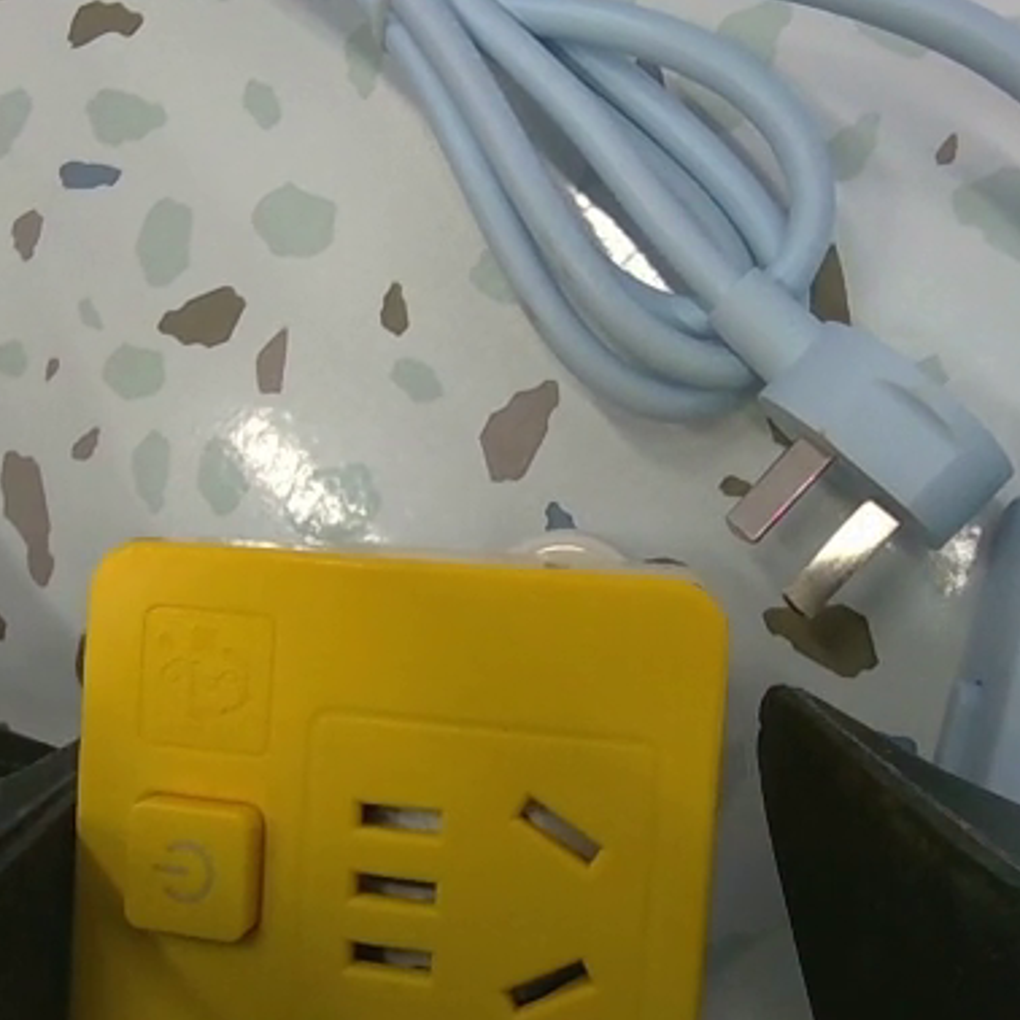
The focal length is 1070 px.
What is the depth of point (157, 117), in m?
0.226
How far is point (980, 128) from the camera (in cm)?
17.5
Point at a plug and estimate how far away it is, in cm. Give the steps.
Pixel: (862, 414)
Endpoints: (729, 520), (903, 357)
Size in pixels = √((903 - 729)² + (520 - 357)²) = 238 px
True size ≈ 3.3 cm
Distance from the camera = focal length · true size / size in pixels = 1070 · 3.3 / 238 = 14.8 cm
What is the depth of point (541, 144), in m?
0.196
